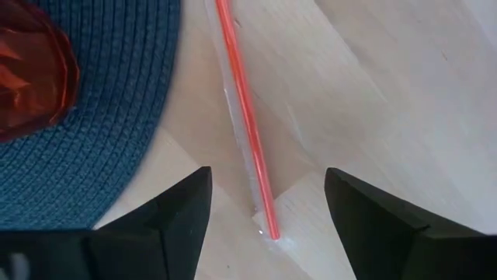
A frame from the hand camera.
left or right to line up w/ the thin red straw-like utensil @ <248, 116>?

left

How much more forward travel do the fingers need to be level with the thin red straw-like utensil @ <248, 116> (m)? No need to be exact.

0.04

